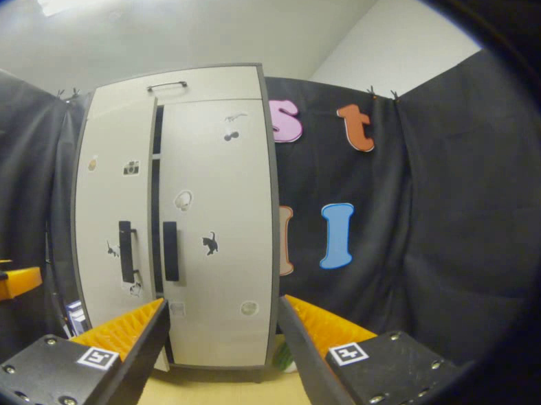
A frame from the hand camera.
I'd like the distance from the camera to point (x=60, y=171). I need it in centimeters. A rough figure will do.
67 cm.

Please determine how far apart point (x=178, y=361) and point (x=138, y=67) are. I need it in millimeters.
2670 mm.

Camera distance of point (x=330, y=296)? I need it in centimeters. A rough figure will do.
91 cm.

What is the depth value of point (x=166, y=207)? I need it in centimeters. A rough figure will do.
45 cm.

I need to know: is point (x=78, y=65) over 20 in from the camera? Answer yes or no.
Yes.

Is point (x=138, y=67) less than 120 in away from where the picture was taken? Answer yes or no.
Yes.

